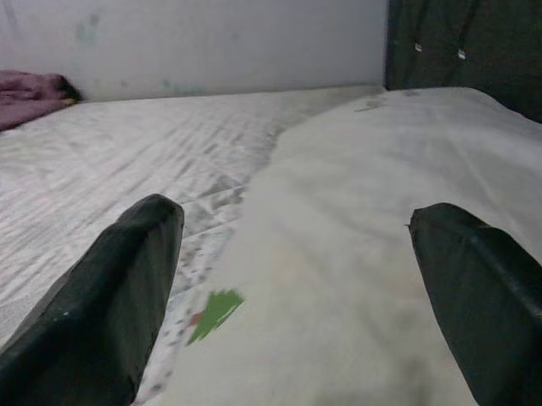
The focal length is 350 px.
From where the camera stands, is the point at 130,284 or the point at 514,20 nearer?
the point at 130,284

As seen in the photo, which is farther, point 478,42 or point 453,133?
point 478,42

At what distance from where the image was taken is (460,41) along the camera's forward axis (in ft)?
1.85

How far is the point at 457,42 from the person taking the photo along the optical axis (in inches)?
22.61

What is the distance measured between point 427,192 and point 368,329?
0.10 metres

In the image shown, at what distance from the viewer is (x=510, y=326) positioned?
6.4 centimetres

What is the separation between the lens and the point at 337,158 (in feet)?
0.87

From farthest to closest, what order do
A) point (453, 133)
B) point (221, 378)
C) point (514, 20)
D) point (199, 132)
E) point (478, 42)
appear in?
1. point (199, 132)
2. point (478, 42)
3. point (514, 20)
4. point (453, 133)
5. point (221, 378)

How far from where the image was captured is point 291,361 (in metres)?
0.14

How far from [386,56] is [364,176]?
1.10m

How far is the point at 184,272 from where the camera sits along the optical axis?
41.5 cm

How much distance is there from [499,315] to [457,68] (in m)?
0.63

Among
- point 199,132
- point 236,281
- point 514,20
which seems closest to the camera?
point 236,281

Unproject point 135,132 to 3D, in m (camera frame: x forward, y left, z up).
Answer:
(0.981, 0.382, 0.199)

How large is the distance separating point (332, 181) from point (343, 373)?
0.437ft

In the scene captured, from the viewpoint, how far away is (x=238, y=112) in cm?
108.0

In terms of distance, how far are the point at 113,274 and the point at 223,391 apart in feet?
0.38

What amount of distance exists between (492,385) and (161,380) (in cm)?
28.3

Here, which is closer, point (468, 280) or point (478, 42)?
point (468, 280)

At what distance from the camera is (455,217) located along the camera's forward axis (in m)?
0.09

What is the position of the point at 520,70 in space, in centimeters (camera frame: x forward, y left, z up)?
(39.7, -28.6, 15.1)

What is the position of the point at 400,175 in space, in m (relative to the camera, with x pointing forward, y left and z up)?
(0.227, -0.084, 0.018)

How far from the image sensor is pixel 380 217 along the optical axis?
0.662 ft
